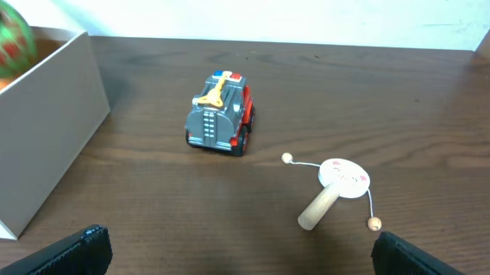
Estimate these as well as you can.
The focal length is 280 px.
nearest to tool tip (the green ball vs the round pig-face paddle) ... the round pig-face paddle
